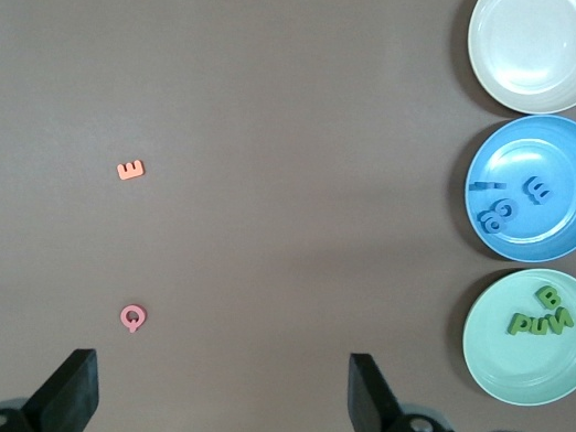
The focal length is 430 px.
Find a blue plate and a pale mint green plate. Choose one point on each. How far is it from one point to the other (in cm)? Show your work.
Blue plate: at (532, 185), depth ≈ 58.1 cm
Pale mint green plate: at (525, 367), depth ≈ 61.5 cm
Gap across the image ≈ 26.2 cm
Depth gap = 61.5 - 58.1 = 3.4 cm
Distance = sqrt(gap across the image^2 + depth gap^2) = sqrt(26.2^2 + 3.4^2) = 26.4 cm
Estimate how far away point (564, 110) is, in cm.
58.1
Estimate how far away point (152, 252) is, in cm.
59.0
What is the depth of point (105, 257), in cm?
59.0
